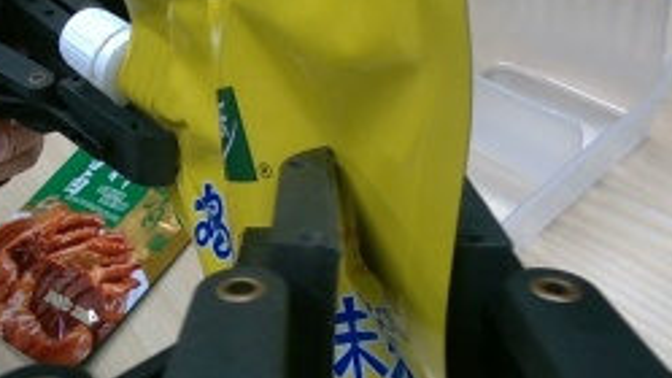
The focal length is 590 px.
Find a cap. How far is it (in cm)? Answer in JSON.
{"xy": [98, 47], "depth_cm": 18.2}
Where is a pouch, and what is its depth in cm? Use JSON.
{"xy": [338, 41], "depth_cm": 9.0}
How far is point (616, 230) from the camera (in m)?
0.323
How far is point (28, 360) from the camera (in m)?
0.356
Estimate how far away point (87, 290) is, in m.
0.376
